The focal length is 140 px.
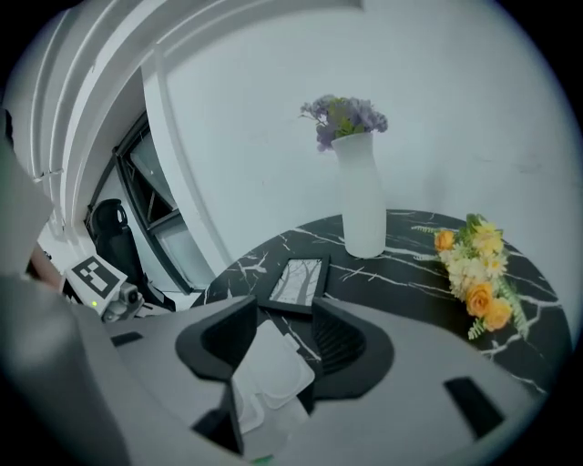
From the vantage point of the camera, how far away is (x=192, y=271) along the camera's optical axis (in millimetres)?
1225

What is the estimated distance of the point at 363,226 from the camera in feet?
0.80

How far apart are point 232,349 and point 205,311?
0.03 m

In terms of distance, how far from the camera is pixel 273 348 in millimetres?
164

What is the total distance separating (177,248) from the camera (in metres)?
1.11

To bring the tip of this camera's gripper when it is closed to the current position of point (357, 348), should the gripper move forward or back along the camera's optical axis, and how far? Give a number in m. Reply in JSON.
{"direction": "back", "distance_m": 0.054}

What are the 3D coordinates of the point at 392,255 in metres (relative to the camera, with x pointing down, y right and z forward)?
(0.048, 0.225, 0.245)

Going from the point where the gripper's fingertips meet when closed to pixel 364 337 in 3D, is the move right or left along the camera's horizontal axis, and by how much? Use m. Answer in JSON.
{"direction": "right", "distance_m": 0.045}

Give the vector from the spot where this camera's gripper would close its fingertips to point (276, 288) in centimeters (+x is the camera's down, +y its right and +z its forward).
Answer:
(5.9, -1.1, 15.4)

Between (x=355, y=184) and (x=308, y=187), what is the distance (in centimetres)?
28.3

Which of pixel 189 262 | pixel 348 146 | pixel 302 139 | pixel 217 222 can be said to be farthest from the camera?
pixel 189 262

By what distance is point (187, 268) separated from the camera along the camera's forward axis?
1.22 metres

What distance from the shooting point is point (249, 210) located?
0.56 meters

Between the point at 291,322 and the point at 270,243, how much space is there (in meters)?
0.30

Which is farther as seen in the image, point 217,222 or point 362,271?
point 217,222

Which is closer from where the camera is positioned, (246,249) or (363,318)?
(363,318)

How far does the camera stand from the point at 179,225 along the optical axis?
3.240ft

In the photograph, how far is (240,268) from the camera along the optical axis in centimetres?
37.9

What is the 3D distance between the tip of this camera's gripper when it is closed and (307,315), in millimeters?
119

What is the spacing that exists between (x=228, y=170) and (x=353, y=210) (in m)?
0.48

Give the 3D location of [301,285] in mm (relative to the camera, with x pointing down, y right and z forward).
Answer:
(100, 29, 251)

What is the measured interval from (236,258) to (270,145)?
0.54m

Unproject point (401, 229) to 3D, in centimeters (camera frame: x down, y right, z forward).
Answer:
(-0.8, 30.8, 30.3)

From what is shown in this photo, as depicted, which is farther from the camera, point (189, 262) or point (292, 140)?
point (189, 262)

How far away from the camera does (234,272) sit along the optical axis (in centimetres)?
37.2

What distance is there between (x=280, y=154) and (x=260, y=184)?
13.2 cm

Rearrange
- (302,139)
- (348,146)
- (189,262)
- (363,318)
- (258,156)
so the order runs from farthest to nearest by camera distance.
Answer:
(189,262) > (258,156) > (302,139) > (348,146) > (363,318)
